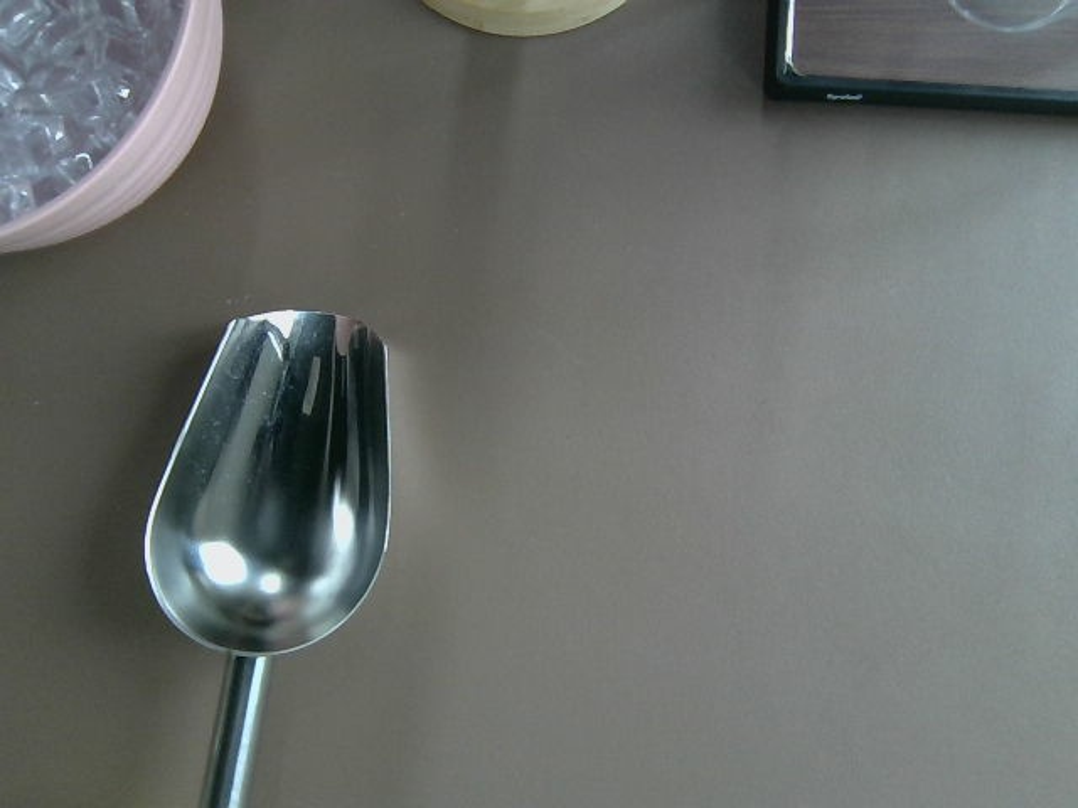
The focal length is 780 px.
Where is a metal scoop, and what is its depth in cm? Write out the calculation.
Pixel: (266, 529)
Edge pixels: (150, 514), (363, 595)
Size in pixels = √((363 − 150)² + (595 − 514)²) = 228 px
Real size ≈ 9.5 cm
Depth = focal length × real size ÷ size in pixels = 780 × 9.5 ÷ 228 = 32.5 cm
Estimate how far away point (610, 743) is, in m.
0.358
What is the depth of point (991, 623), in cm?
36.1
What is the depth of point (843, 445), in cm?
36.3
